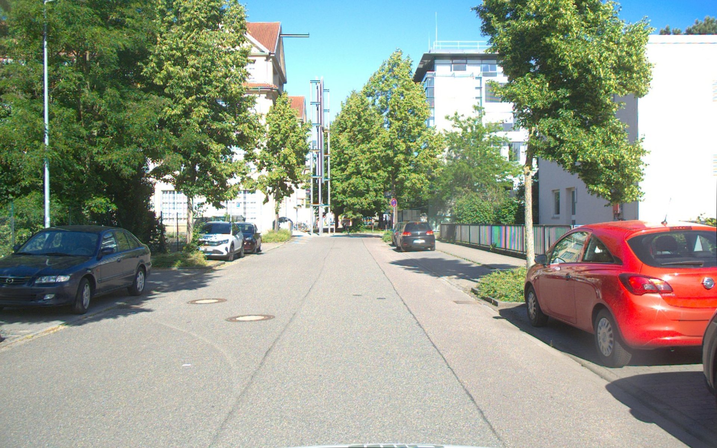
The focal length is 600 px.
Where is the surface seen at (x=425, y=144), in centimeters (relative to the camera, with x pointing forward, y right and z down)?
(4581, 469, -548)

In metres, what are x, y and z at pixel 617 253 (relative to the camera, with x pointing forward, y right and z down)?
(6.61, 2.78, 0.35)

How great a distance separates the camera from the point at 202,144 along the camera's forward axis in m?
20.5

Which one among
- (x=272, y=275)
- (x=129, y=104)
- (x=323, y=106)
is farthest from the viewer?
(x=323, y=106)

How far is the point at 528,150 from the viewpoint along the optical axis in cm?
1215

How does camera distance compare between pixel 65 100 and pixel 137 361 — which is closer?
pixel 137 361

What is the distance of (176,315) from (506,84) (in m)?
7.68

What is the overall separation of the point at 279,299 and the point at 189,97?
1175 cm

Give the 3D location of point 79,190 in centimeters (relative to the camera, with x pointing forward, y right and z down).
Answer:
(1975, -933, -95)

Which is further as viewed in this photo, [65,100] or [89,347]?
[65,100]

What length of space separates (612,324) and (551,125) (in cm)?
634

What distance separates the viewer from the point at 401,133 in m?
44.5

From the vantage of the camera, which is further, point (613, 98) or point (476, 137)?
point (476, 137)

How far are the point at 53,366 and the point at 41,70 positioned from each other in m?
12.5

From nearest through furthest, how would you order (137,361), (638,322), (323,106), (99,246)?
(638,322) < (137,361) < (99,246) < (323,106)

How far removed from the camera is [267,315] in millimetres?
9809

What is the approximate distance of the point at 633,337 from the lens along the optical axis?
602 centimetres

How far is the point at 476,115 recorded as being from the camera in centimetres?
6507

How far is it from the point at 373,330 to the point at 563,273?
264cm

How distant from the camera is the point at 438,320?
30.3 ft

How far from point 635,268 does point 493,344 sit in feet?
6.71

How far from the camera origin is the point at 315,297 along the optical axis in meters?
11.9

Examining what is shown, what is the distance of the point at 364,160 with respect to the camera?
45157 millimetres
